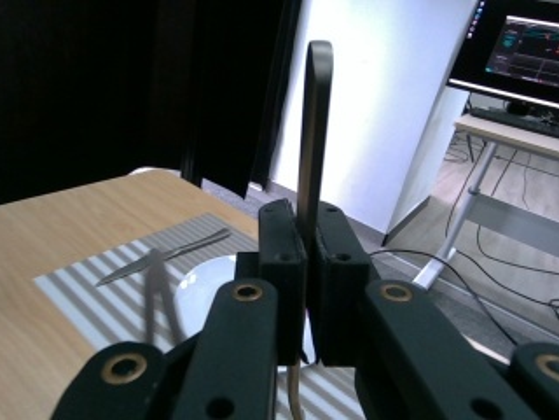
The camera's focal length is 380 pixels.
> Camera distance of the surface at (121, 193), in m?
Looks like 0.68 m.
> What's the distance to the surface at (280, 189) from the camera position, in m?
The camera is 2.22 m from the surface at (280, 189).
> How do the surface at (294, 182) and the surface at (456, 32) compare, which is closer to the camera?
Closer: the surface at (456, 32)
> Find the depth of the surface at (544, 202). (in m)
I'd say 2.89 m.
> How much more depth does the surface at (14, 364) have than the surface at (283, 324), in m?
About 0.27 m further away.
> How far is it from the surface at (280, 189) over to the surface at (283, 324), in m?
Around 2.15 m.
